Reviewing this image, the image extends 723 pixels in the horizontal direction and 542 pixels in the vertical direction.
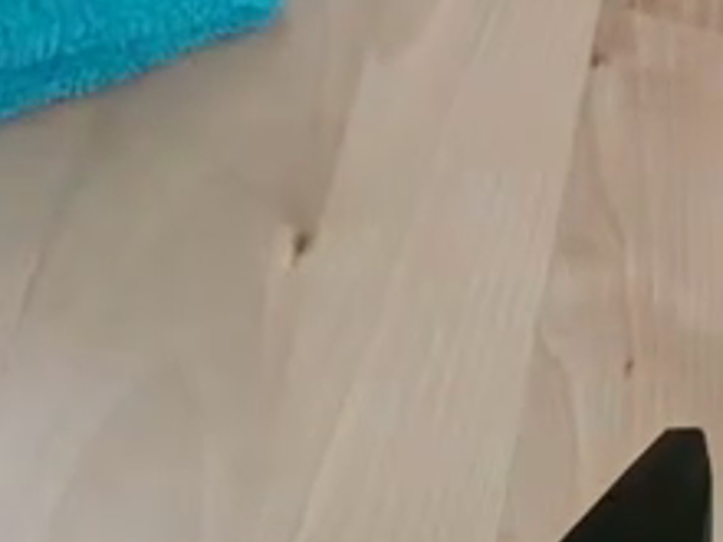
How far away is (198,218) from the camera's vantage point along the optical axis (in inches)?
8.81

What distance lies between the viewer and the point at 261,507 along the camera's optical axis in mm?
207

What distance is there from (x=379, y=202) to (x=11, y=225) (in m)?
0.07

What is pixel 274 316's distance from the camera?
0.22 metres

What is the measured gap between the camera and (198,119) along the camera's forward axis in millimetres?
230

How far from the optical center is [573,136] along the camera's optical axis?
0.23 meters

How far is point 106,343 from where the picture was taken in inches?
8.52

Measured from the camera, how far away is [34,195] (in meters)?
0.23

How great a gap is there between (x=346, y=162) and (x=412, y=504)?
71 millimetres

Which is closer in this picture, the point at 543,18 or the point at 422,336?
the point at 422,336

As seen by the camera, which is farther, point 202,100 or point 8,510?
point 202,100

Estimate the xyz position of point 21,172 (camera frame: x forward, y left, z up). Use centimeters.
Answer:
(22.7, 6.3, 1.9)

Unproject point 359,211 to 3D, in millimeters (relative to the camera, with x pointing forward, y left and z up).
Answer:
(224, -1, 12)

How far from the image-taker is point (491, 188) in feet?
0.74

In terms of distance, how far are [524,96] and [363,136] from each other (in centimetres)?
3.6

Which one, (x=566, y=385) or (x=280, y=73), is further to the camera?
(x=280, y=73)

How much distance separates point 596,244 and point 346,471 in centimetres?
6.9

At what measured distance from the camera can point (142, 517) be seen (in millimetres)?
207

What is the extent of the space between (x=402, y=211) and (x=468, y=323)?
27mm

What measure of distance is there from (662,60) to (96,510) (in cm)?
14.8

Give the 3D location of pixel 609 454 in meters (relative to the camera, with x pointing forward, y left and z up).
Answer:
(0.209, -0.049, -0.037)
